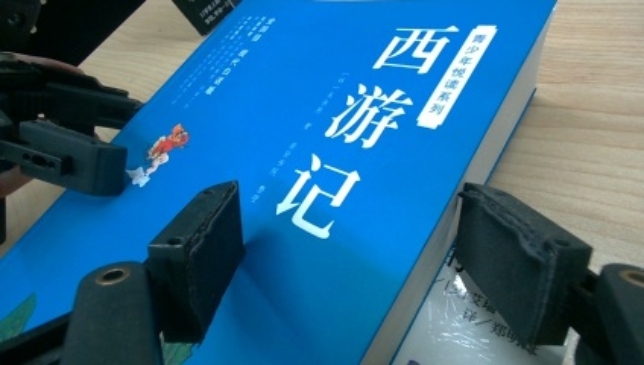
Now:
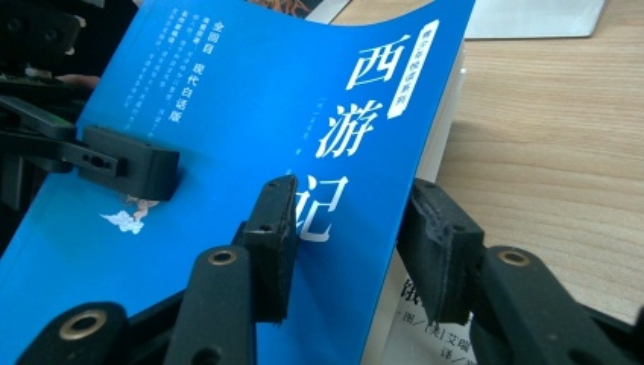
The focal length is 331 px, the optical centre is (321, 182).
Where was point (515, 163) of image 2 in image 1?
[548, 106]
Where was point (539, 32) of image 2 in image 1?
out of view
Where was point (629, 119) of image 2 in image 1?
out of view
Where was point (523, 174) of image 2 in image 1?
[557, 118]
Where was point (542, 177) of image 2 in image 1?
[581, 121]
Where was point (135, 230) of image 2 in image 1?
moved
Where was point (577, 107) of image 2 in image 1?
[626, 40]
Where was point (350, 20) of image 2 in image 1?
out of view
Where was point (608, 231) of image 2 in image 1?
out of view
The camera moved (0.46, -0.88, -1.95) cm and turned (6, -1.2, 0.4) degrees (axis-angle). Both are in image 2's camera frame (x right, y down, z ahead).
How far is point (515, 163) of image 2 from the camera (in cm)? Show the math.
In image 1: (548, 106)
Lens distortion: small
Without the rotation = (548, 106) rotated by (-6, 1.2, -0.4) degrees = (554, 139)
Shift in x = 554 − 515 = 39 px
Pixels from centre = 554 − 321 = 233 px
Depth = (focal length × move right − pixels from centre × move ahead) / shift = (331 × 0.46 − 233 × (-1.95)) / 39 = (152.26 − (-454.35)) / 39 = 606.61 / 39 = 15.6 cm
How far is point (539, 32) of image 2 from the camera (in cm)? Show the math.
In image 1: out of view, so can't triangulate
Estimated depth ≈ 19.4 cm
